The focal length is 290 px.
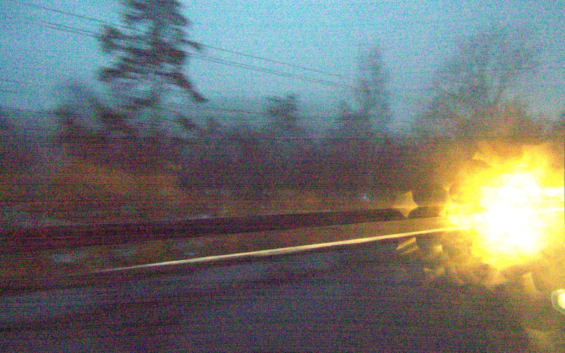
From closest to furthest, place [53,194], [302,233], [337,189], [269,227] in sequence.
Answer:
[269,227] < [53,194] < [302,233] < [337,189]

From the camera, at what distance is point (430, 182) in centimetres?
3723

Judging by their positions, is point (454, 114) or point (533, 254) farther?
point (454, 114)

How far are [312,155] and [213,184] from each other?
34.4 metres

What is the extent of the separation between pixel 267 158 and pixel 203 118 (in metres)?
29.3

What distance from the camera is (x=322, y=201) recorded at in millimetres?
27674

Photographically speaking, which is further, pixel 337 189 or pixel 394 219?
pixel 337 189

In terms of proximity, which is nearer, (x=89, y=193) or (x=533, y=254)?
(x=533, y=254)

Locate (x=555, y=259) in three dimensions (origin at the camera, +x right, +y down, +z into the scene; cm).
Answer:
(527, 151, 563)

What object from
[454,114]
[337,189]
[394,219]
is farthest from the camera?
[337,189]

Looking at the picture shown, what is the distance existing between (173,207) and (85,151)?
1336cm

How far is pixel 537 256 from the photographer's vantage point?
19.3 feet

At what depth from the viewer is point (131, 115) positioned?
81.0ft

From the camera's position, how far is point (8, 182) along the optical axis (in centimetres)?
1415

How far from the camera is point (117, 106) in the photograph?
80.2 feet

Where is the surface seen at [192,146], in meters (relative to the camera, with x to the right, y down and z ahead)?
(-10.56, -3.53, 32.99)

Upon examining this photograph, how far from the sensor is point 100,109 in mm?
24371

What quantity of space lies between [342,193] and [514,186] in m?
22.9

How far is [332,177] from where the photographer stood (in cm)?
4918

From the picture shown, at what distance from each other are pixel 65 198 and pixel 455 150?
22.7 meters

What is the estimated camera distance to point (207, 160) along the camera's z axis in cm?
5539

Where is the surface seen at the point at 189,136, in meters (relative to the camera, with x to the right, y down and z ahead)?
(-9.63, -4.04, 29.25)

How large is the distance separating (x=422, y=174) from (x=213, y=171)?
1460 inches
